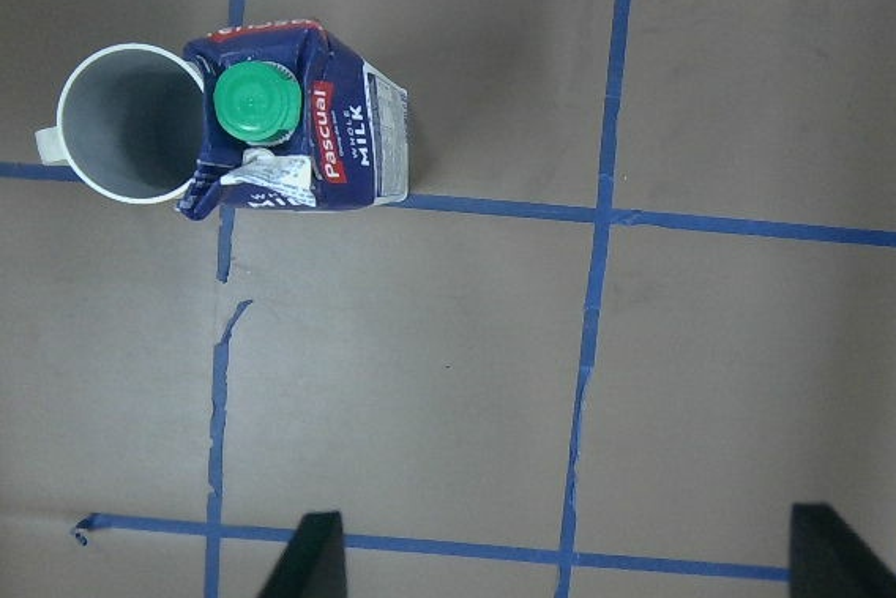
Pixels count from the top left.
To be in line with the milk seen at column 292, row 134, the fingertips should slide 96 millimeters left.
Relative to the jaws, the side-to-side position of the cup seen at column 122, row 123 is 238 millimeters left.
